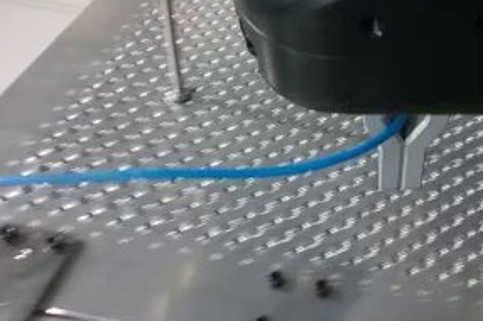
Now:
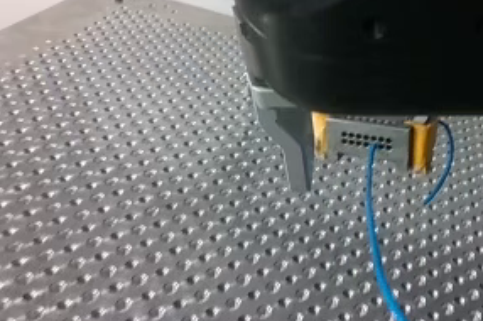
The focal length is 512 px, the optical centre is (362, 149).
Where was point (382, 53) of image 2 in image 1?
on the gripper
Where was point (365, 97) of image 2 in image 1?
on the gripper
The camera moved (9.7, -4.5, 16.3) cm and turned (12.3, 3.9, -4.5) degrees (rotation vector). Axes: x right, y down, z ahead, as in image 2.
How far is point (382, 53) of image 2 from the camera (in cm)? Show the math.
In image 1: it moves with the camera, so can't triangulate
Estimated depth ≈ 8.1 cm
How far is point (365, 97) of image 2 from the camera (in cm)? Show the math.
In image 1: it moves with the camera, so can't triangulate
Estimated depth ≈ 8.8 cm
